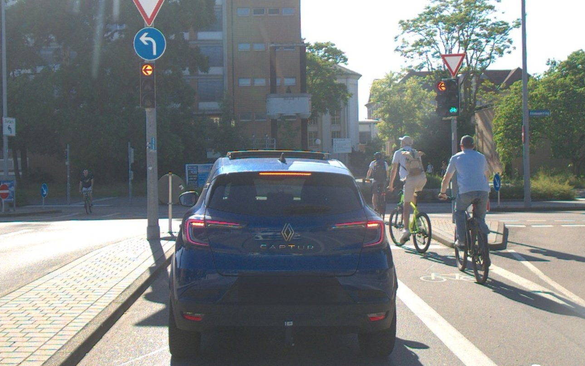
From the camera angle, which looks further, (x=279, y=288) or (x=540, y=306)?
(x=540, y=306)

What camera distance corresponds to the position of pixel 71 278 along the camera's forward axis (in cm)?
916

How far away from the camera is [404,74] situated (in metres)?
69.6

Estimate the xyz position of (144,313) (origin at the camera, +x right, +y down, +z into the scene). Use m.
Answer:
(-1.50, 1.26, 7.46)

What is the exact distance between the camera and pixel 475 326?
7071mm

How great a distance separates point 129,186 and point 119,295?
145 ft

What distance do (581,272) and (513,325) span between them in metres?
3.91

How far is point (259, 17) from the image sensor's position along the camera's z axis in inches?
3115

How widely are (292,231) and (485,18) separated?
70.2 metres

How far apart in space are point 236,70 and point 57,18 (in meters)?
32.0

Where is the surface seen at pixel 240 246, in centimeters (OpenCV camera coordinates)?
(-38, 44, 536)

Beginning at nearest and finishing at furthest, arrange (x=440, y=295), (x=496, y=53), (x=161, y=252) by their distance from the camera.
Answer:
(x=440, y=295) < (x=161, y=252) < (x=496, y=53)

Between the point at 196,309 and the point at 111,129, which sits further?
the point at 111,129

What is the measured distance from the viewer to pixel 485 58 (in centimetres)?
6624

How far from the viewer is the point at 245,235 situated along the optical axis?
5306 mm

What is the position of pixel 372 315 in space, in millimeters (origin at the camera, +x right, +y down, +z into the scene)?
(571, 903, 5326)

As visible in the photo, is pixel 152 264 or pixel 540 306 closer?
pixel 540 306

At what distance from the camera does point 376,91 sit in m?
79.3

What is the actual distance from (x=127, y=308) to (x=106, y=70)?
4473 cm

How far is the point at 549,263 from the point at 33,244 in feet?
32.2

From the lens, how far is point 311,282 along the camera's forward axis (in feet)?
18.2

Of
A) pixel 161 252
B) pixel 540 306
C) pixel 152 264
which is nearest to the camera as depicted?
pixel 540 306

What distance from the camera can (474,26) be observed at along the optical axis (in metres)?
70.3
